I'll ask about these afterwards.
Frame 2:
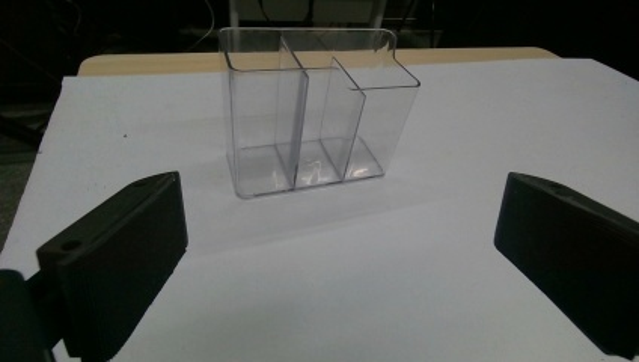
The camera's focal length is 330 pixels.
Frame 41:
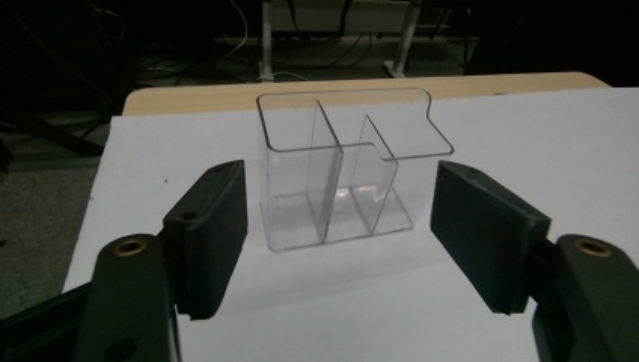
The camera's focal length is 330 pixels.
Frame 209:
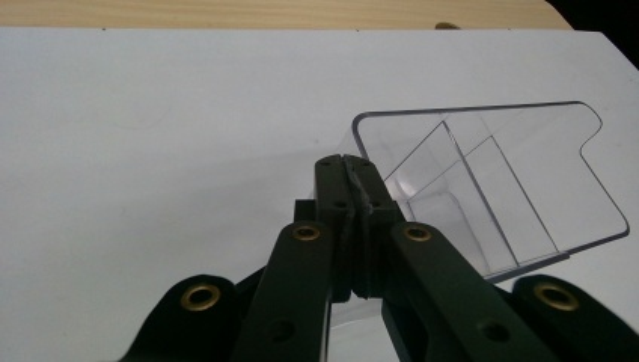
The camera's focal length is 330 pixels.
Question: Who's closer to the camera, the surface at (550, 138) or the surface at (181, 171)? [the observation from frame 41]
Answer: surface at (181, 171)

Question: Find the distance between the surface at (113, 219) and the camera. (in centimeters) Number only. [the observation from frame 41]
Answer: 25.7

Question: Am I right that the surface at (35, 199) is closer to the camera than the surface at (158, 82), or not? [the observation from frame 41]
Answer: Yep

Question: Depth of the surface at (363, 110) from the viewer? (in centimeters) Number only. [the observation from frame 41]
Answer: 25.4

